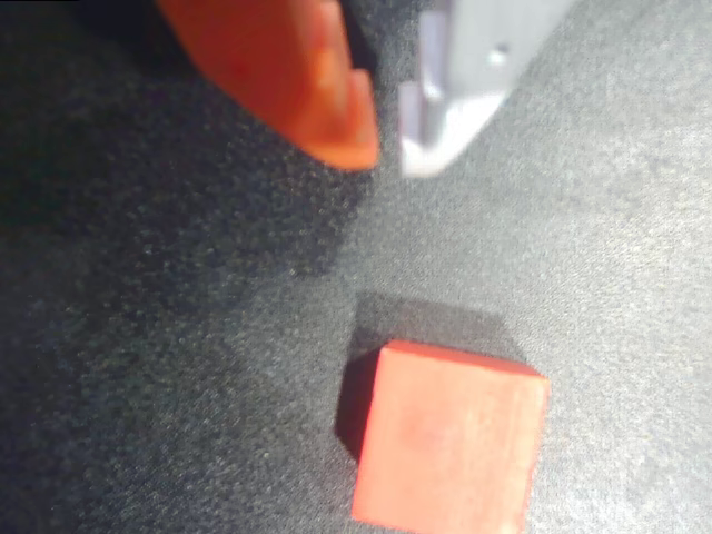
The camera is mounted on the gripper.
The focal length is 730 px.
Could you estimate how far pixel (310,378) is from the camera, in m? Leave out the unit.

0.11

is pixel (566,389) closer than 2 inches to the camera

Nope

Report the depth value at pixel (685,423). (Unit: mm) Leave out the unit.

109

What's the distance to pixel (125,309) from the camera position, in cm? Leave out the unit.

10

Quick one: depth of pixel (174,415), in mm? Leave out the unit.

103

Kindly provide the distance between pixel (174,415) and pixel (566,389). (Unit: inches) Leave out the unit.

2

